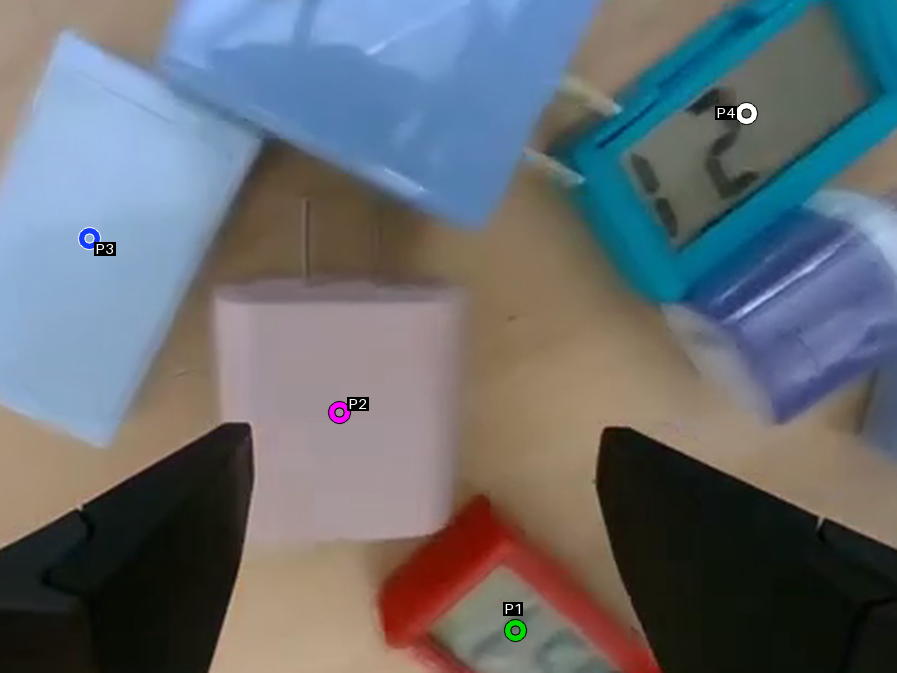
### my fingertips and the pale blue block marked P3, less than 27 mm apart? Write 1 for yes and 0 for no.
0

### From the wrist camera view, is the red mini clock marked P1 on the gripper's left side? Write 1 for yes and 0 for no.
0

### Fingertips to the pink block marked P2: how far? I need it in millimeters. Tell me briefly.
23 mm away.

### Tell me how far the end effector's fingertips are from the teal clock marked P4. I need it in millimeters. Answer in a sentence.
I'd put it at 95 mm.

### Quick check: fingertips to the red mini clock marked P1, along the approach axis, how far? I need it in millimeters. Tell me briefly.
Estimated 34 mm.

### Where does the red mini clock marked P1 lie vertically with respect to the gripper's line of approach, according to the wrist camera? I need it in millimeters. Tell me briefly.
Just 66 mm down.

